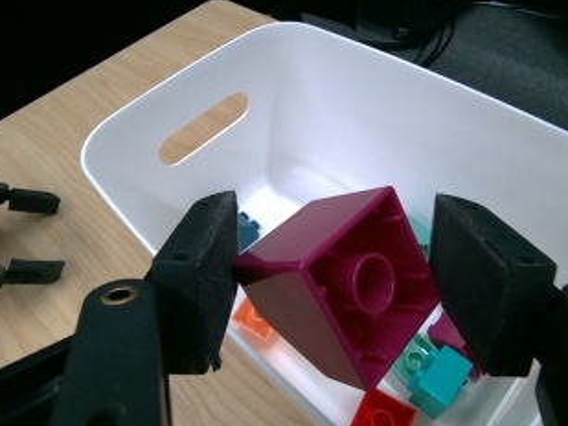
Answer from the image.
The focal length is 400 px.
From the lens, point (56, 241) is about 38.8 cm away.
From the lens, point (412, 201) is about 31.1 cm away.
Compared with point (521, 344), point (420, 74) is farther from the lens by 16.2 cm.
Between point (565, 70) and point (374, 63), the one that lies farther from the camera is point (565, 70).
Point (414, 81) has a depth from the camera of 24.1 cm.
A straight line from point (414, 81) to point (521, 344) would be 20.1 cm long.
